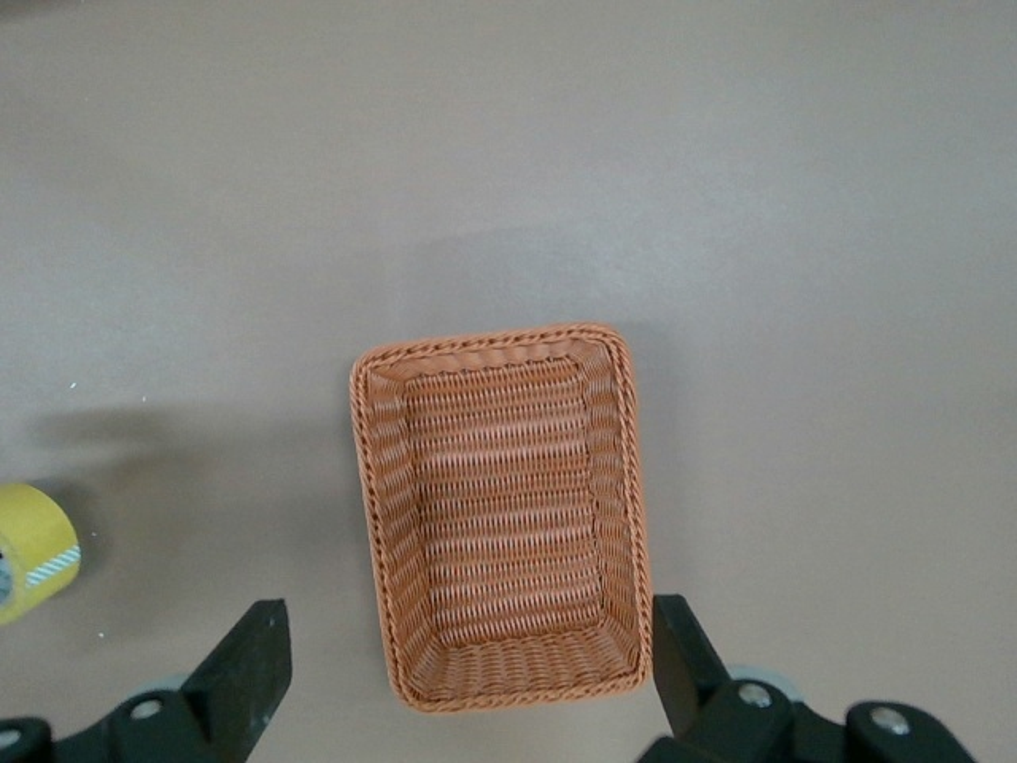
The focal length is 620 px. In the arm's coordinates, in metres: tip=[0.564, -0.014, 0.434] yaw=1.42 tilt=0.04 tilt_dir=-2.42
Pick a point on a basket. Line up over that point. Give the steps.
Basket: at (501, 525)
Where the gripper would land: (512, 407)
Gap right in the picture ≈ -0.012 m
Gap up in the picture ≈ -0.117 m
Picture right, in the arm's axes = (cos(yaw), sin(yaw)) = (cos(1.42), sin(1.42)) = (0.150, 0.989)
Picture up, in the arm's axes = (-sin(yaw), cos(yaw)) = (-0.989, 0.150)
Move = gap right · picture right + gap up · picture up = -0.012 · (0.150, 0.989) + (-0.117) · (-0.989, 0.150) = (0.114, -0.029) m
New position = tip + move = (0.564, -0.014) + (0.114, -0.029) = (0.678, -0.043) m
Length of the move = √(0.114² + (-0.029)²) = 0.118 m
Already lined up (within 0.02 m)? 0.118 ≥ 0.02, so no
